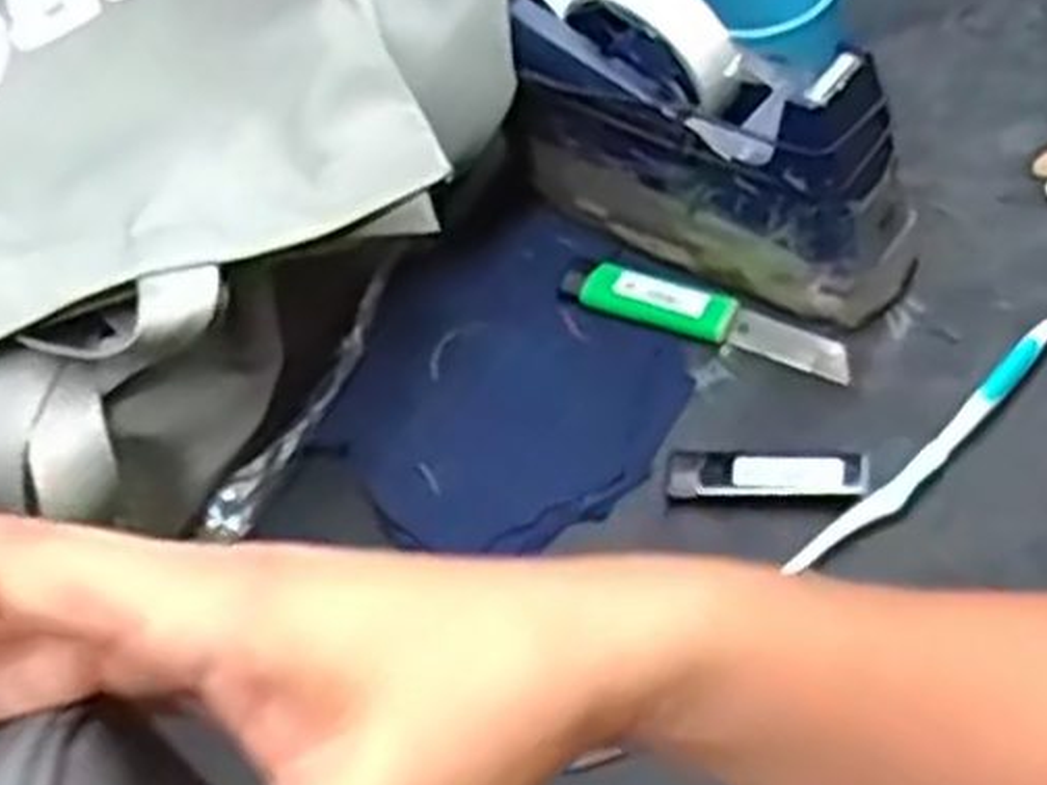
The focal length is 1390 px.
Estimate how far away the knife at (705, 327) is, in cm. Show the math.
Edges: (565, 273), (847, 360)
Real span parallel to the image plane ≈ 13.0 cm
Apparent span = √((847 − 565)² + (360 − 273)²) = 295 px
Distance = focal length × real span / apparent span = 1390 × 13.0 / 295 = 61.3 cm
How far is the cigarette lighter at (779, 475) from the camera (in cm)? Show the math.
Edges: (665, 475), (868, 475)
Real span parallel to the image plane ≈ 8.1 cm
Apparent span = 868 − 665 = 203 px
Distance = focal length × real span / apparent span = 1390 × 8.1 / 203 = 55.5 cm
